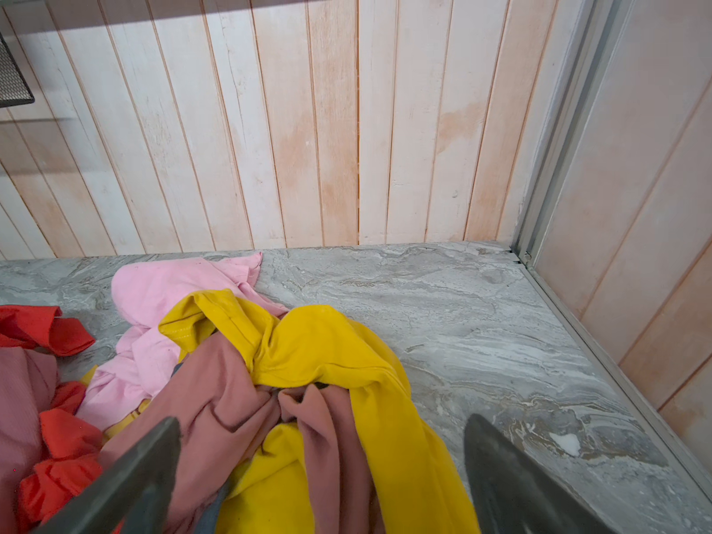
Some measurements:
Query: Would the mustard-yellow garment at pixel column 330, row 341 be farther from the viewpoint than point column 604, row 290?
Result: no
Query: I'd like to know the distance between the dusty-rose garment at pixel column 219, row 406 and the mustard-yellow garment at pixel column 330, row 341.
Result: Around 9.9 centimetres, point to point.
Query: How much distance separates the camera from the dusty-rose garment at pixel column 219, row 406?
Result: 22.2 centimetres, roughly.
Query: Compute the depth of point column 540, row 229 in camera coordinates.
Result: Point column 540, row 229 sits about 52.0 centimetres away.
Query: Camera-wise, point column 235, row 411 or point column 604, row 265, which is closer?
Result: Point column 235, row 411.
